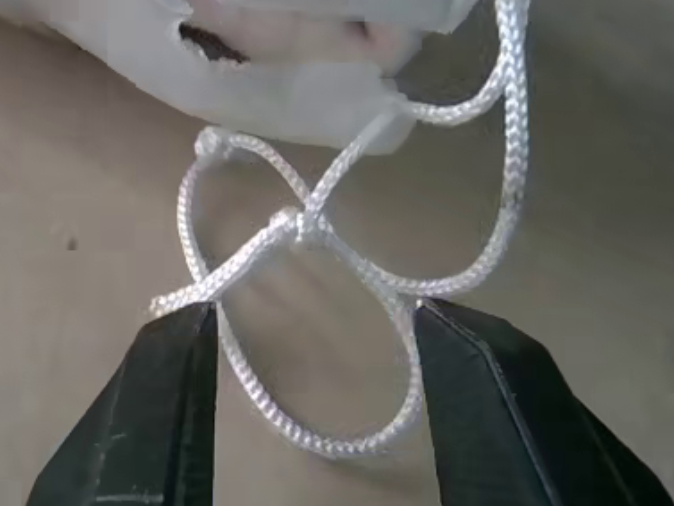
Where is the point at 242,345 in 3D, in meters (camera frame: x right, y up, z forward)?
(-0.017, -0.016, 0.121)

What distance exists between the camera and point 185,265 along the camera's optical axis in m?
0.12

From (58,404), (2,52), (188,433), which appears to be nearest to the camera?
(188,433)

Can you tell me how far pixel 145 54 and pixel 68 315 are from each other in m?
0.05

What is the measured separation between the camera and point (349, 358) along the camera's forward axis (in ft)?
0.42

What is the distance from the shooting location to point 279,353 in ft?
0.40

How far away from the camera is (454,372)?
0.306ft

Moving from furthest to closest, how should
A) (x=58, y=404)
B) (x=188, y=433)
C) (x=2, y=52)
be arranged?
(x=2, y=52) > (x=58, y=404) > (x=188, y=433)

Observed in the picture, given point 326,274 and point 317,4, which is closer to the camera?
point 317,4

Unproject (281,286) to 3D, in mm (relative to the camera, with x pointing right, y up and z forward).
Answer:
(-11, -6, 132)

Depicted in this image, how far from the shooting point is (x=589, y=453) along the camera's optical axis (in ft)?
0.23

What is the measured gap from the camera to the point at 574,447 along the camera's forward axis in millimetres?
69

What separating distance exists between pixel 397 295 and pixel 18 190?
2.87 inches

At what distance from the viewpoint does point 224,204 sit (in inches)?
5.36

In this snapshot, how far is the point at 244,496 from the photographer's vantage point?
0.331ft

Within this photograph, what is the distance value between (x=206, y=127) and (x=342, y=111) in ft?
0.10

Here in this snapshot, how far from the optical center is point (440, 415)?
0.10 meters

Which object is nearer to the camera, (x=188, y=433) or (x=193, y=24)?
(x=188, y=433)

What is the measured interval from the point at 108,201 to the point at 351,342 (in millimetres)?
52

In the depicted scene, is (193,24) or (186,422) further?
(193,24)

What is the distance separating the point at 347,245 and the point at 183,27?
0.05 meters

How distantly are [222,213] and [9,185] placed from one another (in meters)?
0.04

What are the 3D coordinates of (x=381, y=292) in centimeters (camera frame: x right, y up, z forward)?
(0.8, -0.8, 13.9)
